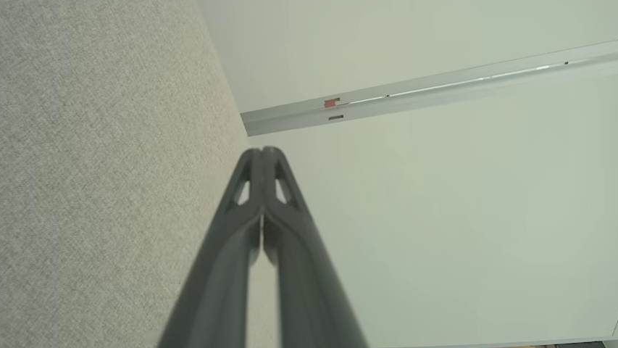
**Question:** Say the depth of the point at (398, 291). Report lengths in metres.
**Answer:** 1.187 metres

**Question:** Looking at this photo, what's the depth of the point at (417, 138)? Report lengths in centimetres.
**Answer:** 86.2 centimetres

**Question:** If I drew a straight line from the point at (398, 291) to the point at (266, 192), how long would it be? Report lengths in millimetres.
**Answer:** 1193 millimetres

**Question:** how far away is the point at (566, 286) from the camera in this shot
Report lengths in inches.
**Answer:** 44.1 inches

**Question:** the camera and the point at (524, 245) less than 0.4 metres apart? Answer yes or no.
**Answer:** no

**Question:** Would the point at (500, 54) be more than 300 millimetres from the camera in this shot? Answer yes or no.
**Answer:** yes

